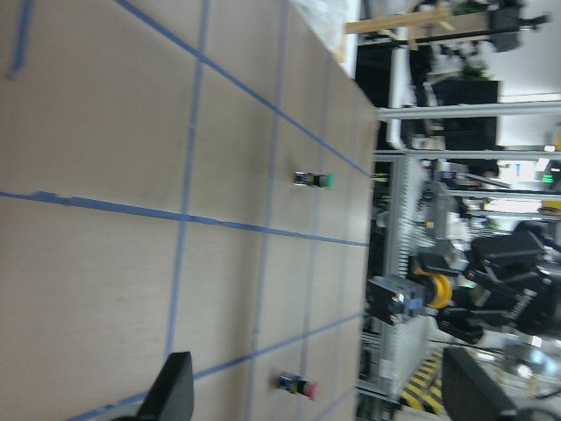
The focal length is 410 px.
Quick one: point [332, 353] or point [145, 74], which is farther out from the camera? Point [332, 353].
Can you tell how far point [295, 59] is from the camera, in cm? 86.5cm.
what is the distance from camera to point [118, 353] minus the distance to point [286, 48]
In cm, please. -32.7cm.
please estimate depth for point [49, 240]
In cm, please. 41.5cm.
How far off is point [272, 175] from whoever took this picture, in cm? 81.2cm.
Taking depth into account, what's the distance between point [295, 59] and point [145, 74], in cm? 43.6cm.
